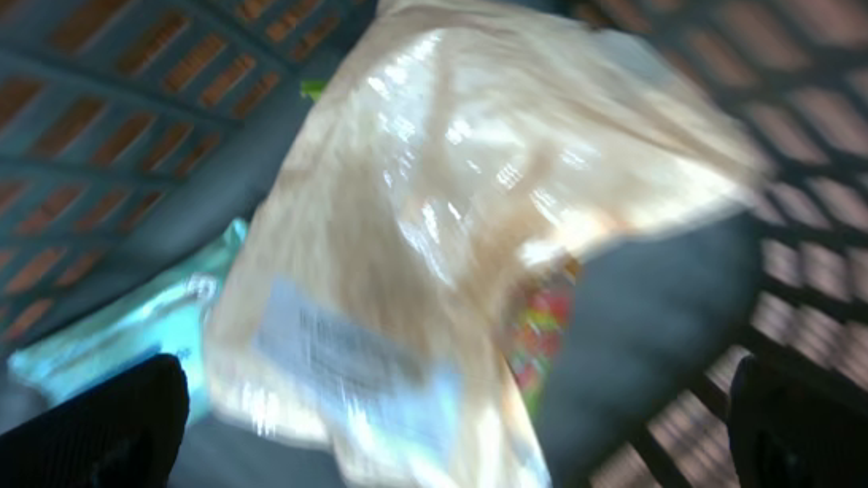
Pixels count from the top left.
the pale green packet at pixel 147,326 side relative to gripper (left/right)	left
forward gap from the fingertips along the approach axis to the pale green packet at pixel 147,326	10.1 cm
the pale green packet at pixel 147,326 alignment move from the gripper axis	left 12.8 cm, then down 7.0 cm
